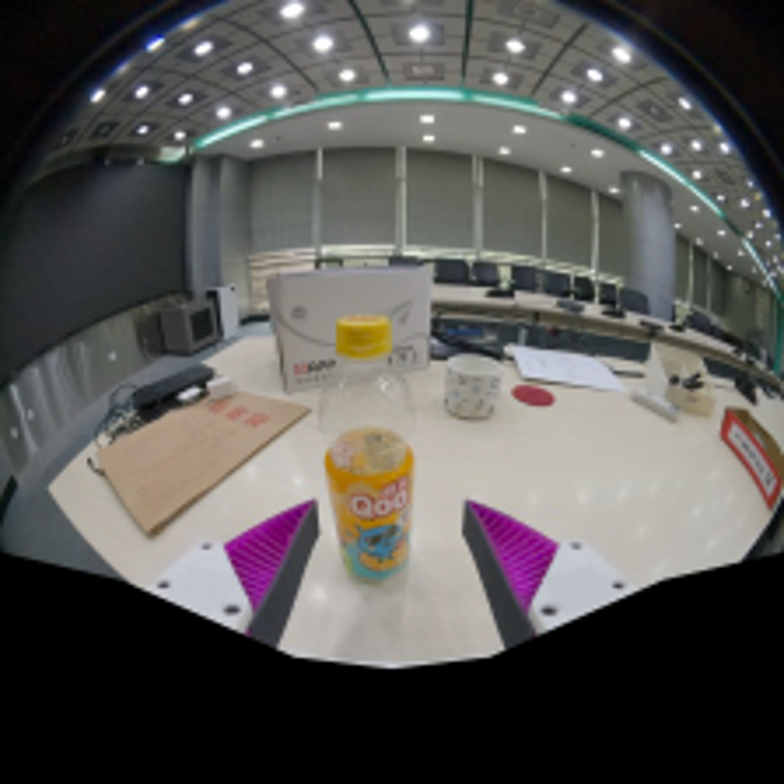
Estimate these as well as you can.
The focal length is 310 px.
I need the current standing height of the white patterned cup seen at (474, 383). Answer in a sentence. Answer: I'd say 8.1 centimetres.
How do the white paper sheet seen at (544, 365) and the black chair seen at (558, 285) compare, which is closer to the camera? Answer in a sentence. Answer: It's the white paper sheet.
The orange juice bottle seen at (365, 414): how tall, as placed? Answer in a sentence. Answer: It's 21.1 centimetres tall.
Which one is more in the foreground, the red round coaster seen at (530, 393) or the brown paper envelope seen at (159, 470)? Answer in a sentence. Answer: It looks like the brown paper envelope is nearer.
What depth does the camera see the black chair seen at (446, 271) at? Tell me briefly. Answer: Roughly 454.2 centimetres from the viewpoint.
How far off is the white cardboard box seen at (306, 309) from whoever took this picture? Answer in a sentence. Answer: It's about 51.6 centimetres away.
